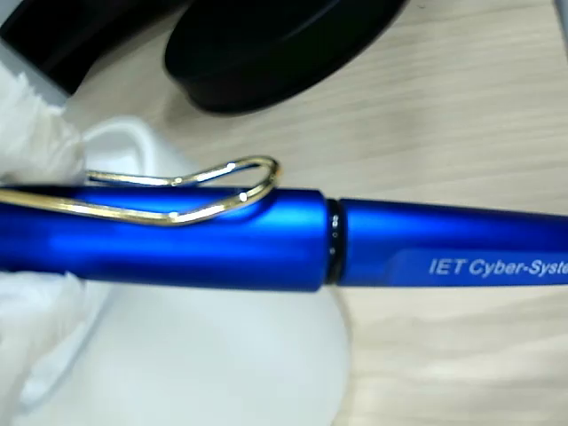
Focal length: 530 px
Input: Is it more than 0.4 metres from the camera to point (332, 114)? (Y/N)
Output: N
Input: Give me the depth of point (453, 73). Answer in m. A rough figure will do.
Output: 0.18
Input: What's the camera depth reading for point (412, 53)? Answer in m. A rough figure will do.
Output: 0.20
